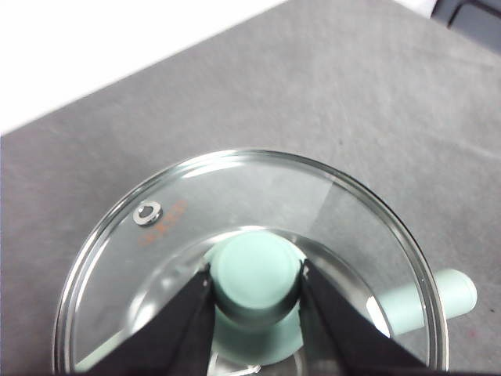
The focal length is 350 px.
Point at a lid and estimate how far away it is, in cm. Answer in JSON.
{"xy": [131, 282], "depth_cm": 16.1}
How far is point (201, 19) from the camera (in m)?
0.55
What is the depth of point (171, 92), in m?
0.50
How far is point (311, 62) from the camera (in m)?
0.56
